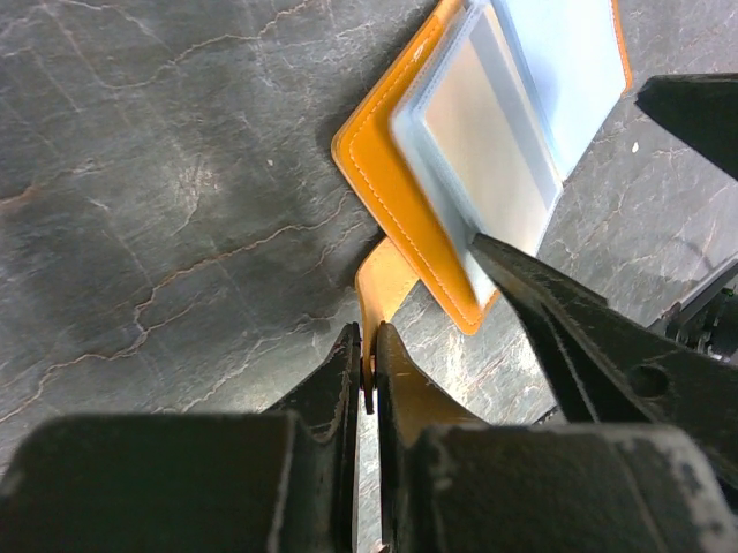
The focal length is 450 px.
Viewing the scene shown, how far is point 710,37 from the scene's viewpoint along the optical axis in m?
0.288

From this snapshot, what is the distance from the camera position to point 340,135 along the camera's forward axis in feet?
0.432

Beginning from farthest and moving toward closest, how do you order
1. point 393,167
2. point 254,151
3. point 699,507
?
1. point 393,167
2. point 254,151
3. point 699,507

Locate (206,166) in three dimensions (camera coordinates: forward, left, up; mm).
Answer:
(114, 43, 28)

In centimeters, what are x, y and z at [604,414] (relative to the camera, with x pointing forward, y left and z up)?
(11.0, -5.6, -3.4)

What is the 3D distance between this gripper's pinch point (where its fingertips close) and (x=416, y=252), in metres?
0.033

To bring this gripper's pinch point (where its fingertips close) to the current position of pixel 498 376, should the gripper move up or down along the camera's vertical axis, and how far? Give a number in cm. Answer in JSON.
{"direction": "down", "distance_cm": 3.1}

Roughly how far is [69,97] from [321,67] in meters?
0.062

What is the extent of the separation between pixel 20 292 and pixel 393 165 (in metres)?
0.102

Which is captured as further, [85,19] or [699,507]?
[85,19]

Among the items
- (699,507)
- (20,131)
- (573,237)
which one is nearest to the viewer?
(699,507)

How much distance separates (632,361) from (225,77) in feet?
0.391

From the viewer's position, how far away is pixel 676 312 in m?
0.397

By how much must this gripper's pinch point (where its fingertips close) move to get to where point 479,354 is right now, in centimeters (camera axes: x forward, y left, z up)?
(6.6, -5.1, -1.7)

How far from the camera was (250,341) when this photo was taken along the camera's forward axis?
0.135 metres

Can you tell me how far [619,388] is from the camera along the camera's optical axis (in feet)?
0.338

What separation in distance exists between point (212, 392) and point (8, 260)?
61mm

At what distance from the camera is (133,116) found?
10.1cm

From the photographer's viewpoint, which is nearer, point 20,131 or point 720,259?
point 20,131

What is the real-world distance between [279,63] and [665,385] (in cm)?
12.1

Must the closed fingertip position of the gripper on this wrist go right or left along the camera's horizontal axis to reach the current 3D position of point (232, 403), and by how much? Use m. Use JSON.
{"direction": "left", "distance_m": 0.042}

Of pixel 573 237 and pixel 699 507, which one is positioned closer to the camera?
pixel 699 507

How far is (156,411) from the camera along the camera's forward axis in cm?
12.2

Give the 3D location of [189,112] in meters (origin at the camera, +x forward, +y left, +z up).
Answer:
(0.108, 0.045, 0.040)

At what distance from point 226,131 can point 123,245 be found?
0.038 meters

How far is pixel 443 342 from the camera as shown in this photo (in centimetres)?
19.4

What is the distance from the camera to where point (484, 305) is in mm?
189
